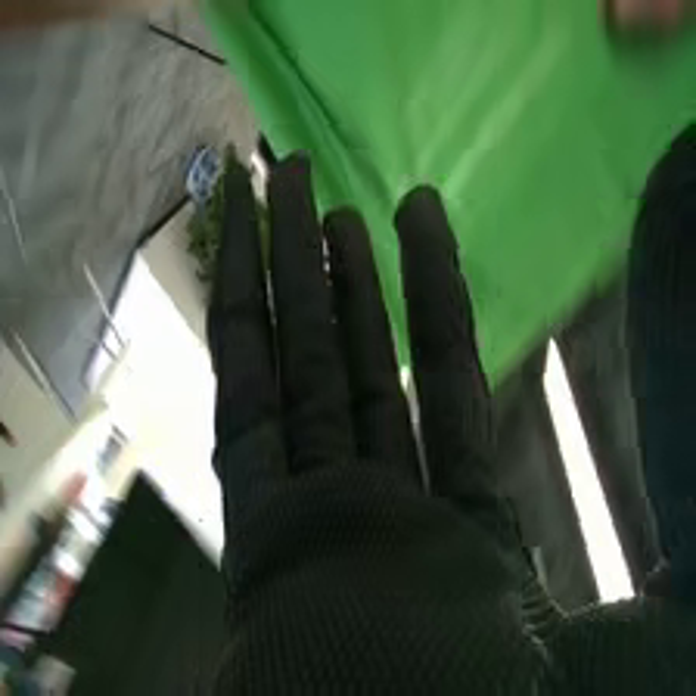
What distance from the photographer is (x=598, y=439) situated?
194.7cm

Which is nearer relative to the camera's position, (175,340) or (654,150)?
(654,150)

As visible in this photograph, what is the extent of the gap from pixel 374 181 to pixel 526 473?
151.2 cm

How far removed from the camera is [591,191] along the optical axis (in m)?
1.153

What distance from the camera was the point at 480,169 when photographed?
1.194 m

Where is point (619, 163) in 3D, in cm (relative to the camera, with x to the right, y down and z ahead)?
(85.9, -32.9, 111.4)

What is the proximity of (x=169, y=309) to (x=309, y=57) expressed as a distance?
3.510 ft

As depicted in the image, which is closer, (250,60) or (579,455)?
(250,60)

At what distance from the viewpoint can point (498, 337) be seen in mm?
1362

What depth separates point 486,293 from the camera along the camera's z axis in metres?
1.318

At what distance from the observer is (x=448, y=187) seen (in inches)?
48.67

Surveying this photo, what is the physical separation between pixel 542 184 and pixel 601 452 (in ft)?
3.995

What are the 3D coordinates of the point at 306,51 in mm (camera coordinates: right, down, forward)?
(-160, -580, 1226)

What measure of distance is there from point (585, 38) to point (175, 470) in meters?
2.163

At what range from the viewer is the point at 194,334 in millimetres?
1779

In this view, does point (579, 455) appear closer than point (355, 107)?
No

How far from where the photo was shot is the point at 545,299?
4.234 feet

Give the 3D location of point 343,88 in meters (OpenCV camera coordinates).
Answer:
(-0.030, -0.509, 1.232)

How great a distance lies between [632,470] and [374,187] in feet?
5.186

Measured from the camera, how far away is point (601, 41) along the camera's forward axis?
3.334 feet

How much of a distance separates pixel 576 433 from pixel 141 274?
90.22 inches
